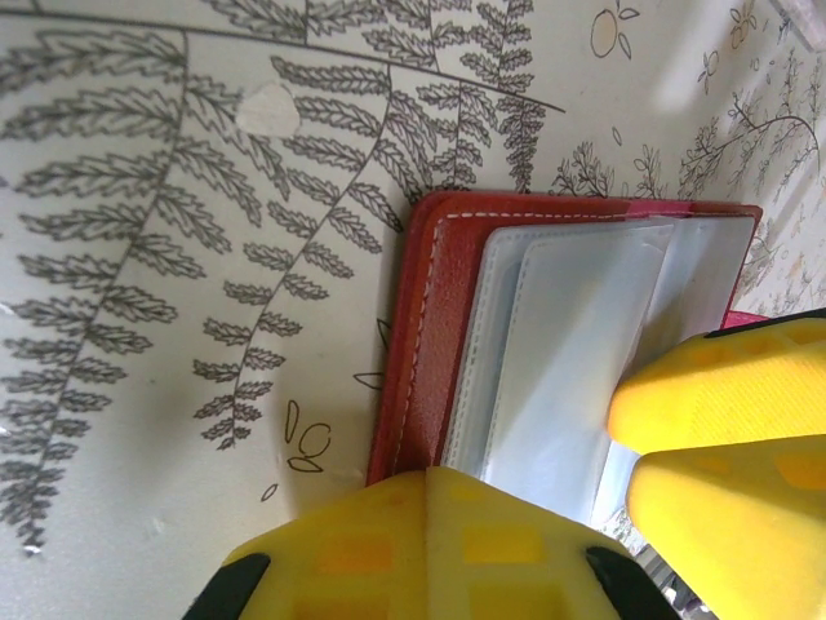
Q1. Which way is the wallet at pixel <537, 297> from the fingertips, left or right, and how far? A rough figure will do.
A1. About 2 centimeters right.

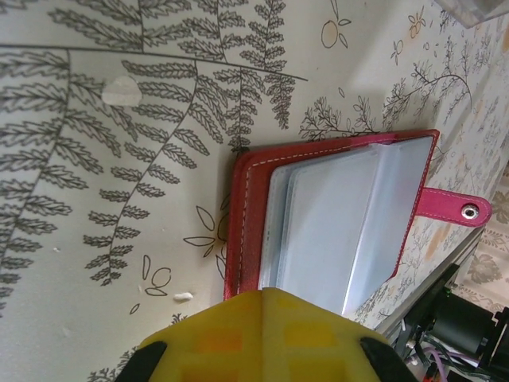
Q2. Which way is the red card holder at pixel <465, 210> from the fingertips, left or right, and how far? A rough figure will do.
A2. About 13 centimeters right.

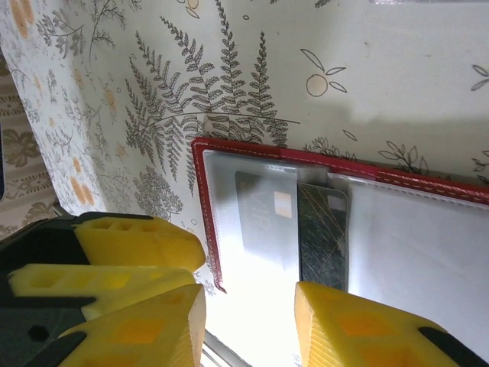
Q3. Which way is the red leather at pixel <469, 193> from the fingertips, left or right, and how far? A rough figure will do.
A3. About 6 centimeters right.

